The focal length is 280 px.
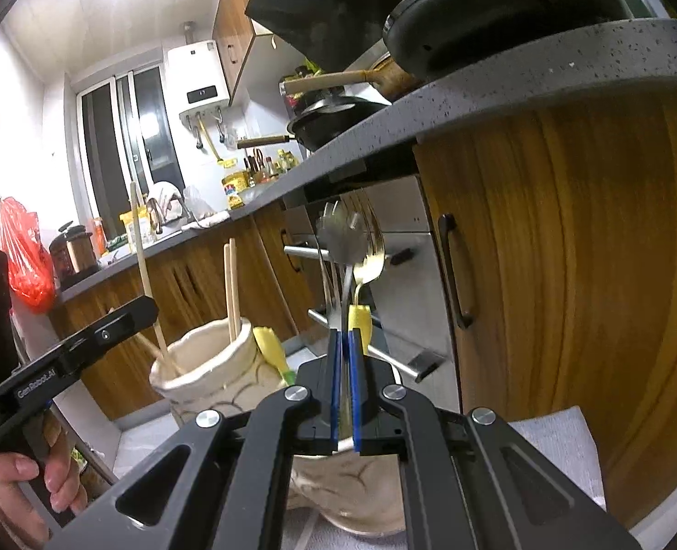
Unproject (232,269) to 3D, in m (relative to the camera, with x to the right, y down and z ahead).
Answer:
(-0.076, -0.004, 0.192)

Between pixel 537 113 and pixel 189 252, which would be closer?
pixel 537 113

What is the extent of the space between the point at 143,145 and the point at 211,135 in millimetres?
551

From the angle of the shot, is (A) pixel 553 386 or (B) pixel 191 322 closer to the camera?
(A) pixel 553 386

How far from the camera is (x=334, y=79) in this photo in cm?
47.6

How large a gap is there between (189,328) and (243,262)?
0.41 meters

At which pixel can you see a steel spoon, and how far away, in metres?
(342, 240), 0.152 metres

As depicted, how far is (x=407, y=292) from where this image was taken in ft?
1.48

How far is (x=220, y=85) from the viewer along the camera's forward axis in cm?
139.0

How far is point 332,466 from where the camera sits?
10.9 centimetres

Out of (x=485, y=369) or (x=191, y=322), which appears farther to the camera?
(x=191, y=322)

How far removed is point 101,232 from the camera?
137.6 cm

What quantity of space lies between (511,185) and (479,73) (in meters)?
0.11

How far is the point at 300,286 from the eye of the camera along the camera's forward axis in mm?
1395

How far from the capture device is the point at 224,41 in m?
1.16

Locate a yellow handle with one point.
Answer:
(373, 258)

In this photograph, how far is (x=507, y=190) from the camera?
0.23 metres

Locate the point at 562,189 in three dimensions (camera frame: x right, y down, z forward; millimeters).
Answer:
(188, -71, 174)

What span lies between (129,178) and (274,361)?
203.7cm
